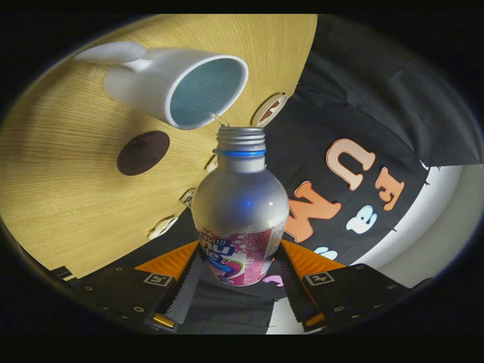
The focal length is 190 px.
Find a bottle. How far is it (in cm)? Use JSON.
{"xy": [240, 211], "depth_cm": 9.5}
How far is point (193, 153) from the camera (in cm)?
51.7
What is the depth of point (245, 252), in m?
0.110
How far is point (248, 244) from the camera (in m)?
0.105
